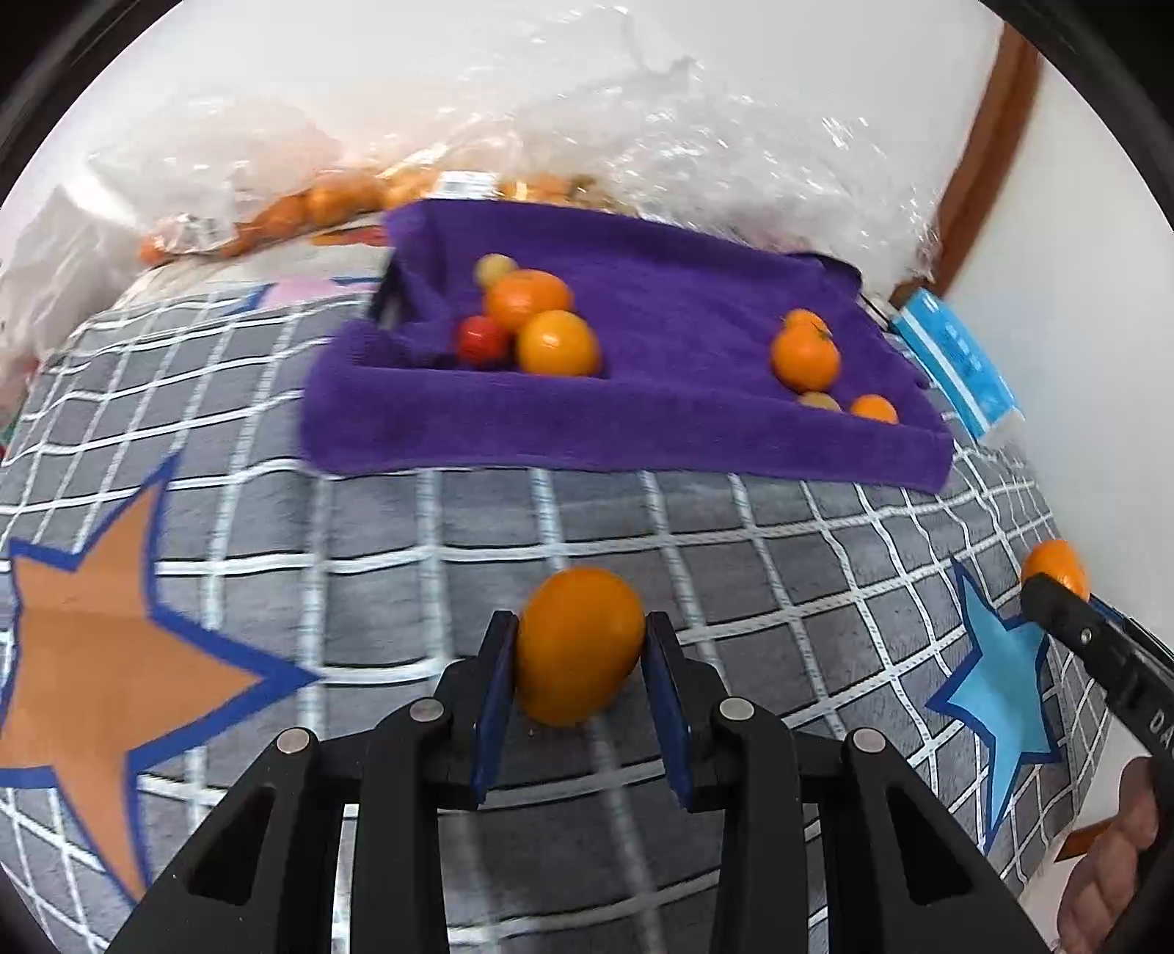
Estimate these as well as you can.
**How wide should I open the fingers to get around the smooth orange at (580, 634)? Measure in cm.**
3.0 centimeters

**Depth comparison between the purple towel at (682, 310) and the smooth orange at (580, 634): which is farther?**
the purple towel

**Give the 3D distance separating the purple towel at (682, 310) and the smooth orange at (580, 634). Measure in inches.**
9.4 inches

